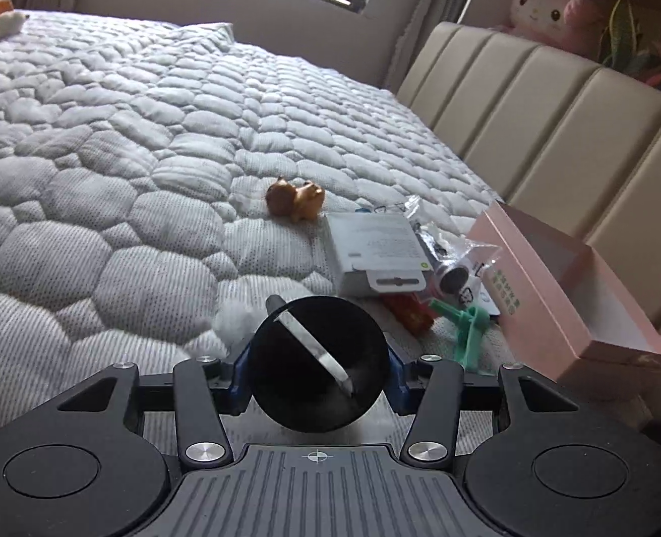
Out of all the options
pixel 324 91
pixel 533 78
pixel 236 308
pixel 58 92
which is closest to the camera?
pixel 236 308

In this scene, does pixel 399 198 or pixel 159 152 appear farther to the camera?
pixel 399 198

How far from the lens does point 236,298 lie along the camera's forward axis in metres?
0.22

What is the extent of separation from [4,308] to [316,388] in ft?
0.54

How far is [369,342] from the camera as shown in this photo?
12.9cm

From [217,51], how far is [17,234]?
781 mm

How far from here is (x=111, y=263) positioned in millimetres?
196

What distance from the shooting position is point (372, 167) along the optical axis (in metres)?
0.48

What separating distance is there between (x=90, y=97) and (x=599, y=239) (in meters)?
0.70

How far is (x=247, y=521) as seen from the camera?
1.87 inches

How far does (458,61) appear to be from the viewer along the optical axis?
0.87 m

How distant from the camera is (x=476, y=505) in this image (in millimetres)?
50

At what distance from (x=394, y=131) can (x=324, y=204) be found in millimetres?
461

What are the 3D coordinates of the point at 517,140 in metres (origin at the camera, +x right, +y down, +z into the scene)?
(0.360, -0.240, 0.631)

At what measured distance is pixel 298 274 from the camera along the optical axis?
261 mm

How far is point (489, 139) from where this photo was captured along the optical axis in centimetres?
70.8

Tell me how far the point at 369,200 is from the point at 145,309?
0.917 ft

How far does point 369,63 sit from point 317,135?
1.66m

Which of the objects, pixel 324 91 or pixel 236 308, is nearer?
pixel 236 308

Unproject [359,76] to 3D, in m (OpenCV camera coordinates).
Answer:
(0.171, -1.060, 1.903)

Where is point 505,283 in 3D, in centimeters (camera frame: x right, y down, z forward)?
(15.8, 1.5, 31.6)

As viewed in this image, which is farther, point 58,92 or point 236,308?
point 58,92

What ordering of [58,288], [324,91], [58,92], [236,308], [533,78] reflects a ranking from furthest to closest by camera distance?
[324,91] > [533,78] > [58,92] > [236,308] > [58,288]
